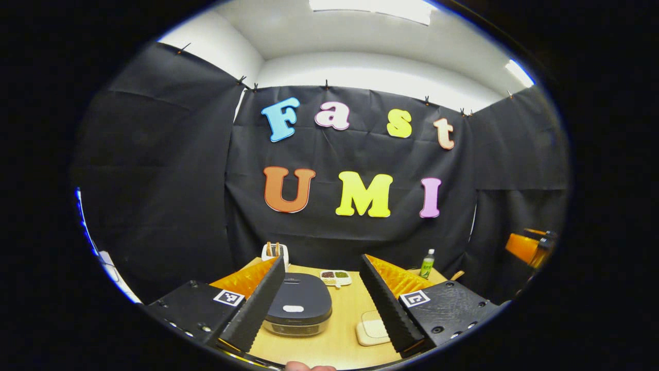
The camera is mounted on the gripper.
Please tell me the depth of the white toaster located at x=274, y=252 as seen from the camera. 67.0cm
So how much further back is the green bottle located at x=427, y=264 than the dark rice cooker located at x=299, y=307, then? 31.7cm
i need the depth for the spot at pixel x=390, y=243 90.6cm
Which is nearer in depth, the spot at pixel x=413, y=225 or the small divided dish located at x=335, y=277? The small divided dish located at x=335, y=277
